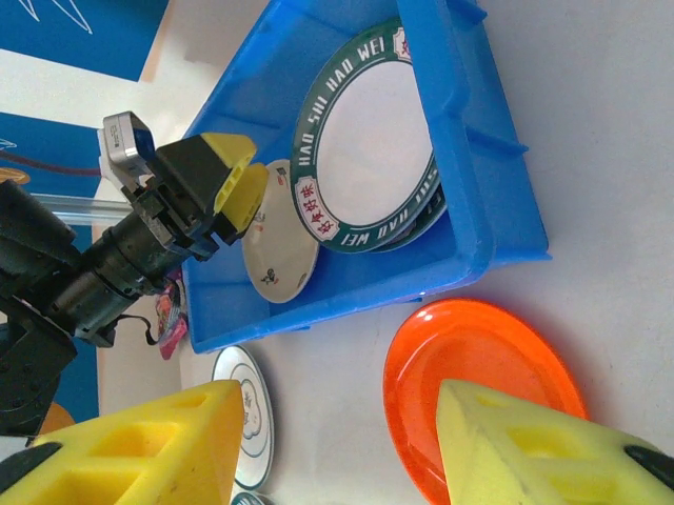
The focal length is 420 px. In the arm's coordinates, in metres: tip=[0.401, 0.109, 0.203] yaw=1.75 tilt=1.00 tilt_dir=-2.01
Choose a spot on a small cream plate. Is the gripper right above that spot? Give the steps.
Small cream plate: at (279, 246)
Going straight down, the gripper lands at: (629, 330)
Error right in the picture ≈ -0.328 m
Error up in the picture ≈ 0.056 m
Picture right, in the arm's axes = (cos(yaw), sin(yaw)) = (cos(1.75), sin(1.75)) = (-0.178, 0.984)
Picture up, in the arm's axes = (-sin(yaw), cos(yaw)) = (-0.984, -0.178)
Move = error right × picture right + error up × picture up = -0.328 × (-0.178, 0.984) + 0.056 × (-0.984, -0.178) = (0.003, -0.333) m
Goal = tip + move = (0.401, 0.109) + (0.003, -0.333) = (0.404, -0.224) m
Length of the move = √(0.003² + (-0.333)²) = 0.333 m
Lined up (within 0.02 m)? 0.333 ≥ 0.02, so no
